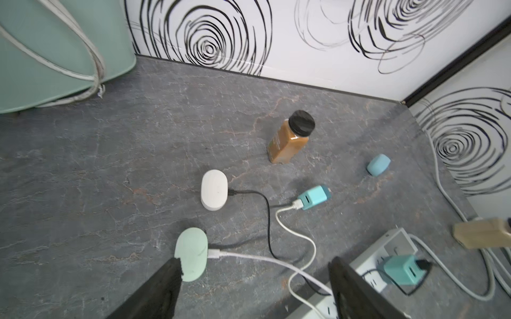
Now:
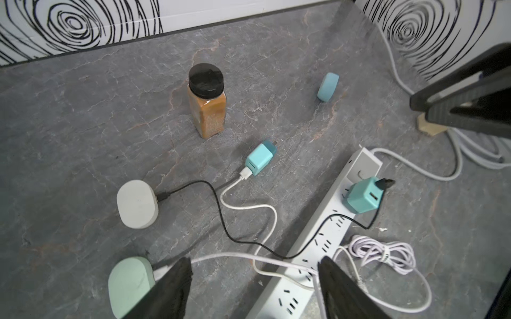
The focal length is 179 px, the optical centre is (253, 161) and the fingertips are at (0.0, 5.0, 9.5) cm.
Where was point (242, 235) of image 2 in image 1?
[281, 256]
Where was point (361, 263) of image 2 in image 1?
out of view
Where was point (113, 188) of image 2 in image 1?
[196, 170]
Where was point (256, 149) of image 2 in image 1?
[314, 188]
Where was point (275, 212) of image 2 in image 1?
[315, 248]
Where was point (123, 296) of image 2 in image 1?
[184, 257]
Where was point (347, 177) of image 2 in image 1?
[384, 247]
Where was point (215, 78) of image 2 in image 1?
[311, 124]
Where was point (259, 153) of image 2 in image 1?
[316, 192]
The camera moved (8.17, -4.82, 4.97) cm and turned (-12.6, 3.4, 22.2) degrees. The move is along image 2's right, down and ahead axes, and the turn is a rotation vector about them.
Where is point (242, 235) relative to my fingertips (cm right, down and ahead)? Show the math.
Same point in image 1: (281, 256)
Lens distortion: small
Corrected for the turn = (281, 256) rotated by (12.6, -3.4, -22.2) degrees = (292, 197)
Shift in x = 292 - 242 = 50 px
Pixels from centre = 292 - 253 = 39 px
Depth = (focal length * move right - pixels from centre * move ahead) / shift = (179 * 8.17 - 39 * 4.97) / 50 = (1462.43 - 193.83) / 50 = 1268.6 / 50 = 25.4 cm
Right of the camera: about -1.6 cm
Down from the camera: about 9.8 cm
Offset = (right, down, depth) - fingertips = (-1.6, 9.8, 25.4) - (0.0, 5.0, 9.5) = (-1.6, 4.8, 15.9) cm
Between the fingers? no
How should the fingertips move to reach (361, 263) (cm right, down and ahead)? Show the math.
Same point in image 1: out of view, so can't triangulate
Depth: about 26.1 cm
Right of the camera: about 15.8 cm
Down from the camera: about 14.0 cm
Offset = (right, down, depth) - fingertips = (15.8, 14.0, 26.1) - (0.0, 5.0, 9.5) = (15.8, 9.0, 16.6) cm
Between the fingers? no
